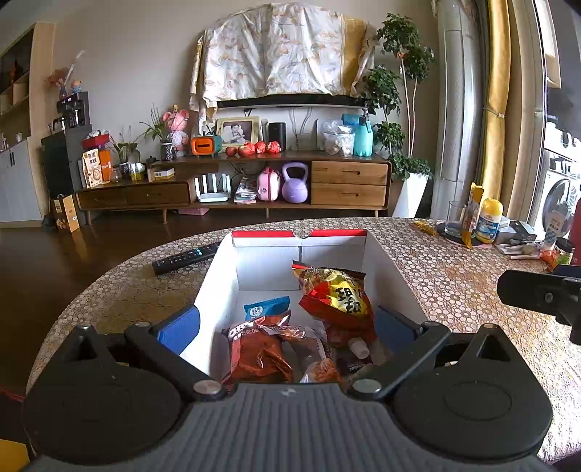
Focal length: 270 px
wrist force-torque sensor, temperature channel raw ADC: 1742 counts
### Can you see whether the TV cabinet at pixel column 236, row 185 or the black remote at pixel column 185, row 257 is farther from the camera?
TV cabinet

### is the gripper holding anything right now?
no, nothing between the jaws

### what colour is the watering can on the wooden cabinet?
purple

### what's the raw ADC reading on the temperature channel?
1742 counts

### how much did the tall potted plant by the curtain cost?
can't tell from a photo

